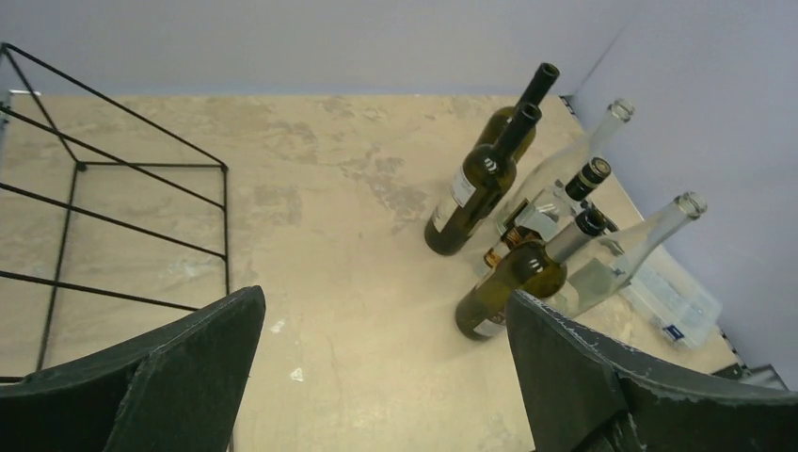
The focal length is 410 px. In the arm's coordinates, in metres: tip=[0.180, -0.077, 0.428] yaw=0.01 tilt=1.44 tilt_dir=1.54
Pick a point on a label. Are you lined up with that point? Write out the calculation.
Label: at (491, 325)
Where the gripper would land if lowered vertically: (302, 439)
Error right in the image ≈ 0.232 m
Error up in the image ≈ 0.141 m
Image right, in the arm's axes = (cos(yaw), sin(yaw)) = (cos(0.01), sin(0.01)) = (1.000, 0.010)
Image up, in the arm's axes = (-sin(yaw), cos(yaw)) = (-0.010, 1.000)
Move = error right × image right + error up × image up = 0.232 × (1.000, 0.010) + 0.141 × (-0.010, 1.000) = (0.231, 0.143) m
Goal = tip + move = (0.180, -0.077) + (0.231, 0.143) = (0.411, 0.066) m
Distance to move = √(0.231² + 0.143²) = 0.272 m
Lined up (within 0.02 m)? 0.272 ≥ 0.02, so no
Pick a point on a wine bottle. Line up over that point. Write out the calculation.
Wine bottle: at (541, 217)
Where the gripper would land if lowered vertically: (302, 439)
Error right in the image ≈ 0.257 m
Error up in the image ≈ 0.243 m
Image right, in the arm's axes = (cos(yaw), sin(yaw)) = (cos(0.01), sin(0.01)) = (1.000, 0.010)
Image up, in the arm's axes = (-sin(yaw), cos(yaw)) = (-0.010, 1.000)
Move = error right × image right + error up × image up = 0.257 × (1.000, 0.010) + 0.243 × (-0.010, 1.000) = (0.255, 0.246) m
Goal = tip + move = (0.180, -0.077) + (0.255, 0.246) = (0.435, 0.169) m
Distance to move = √(0.255² + 0.246²) = 0.354 m
Lined up already (within 0.02 m)? 0.354 ≥ 0.02, so no
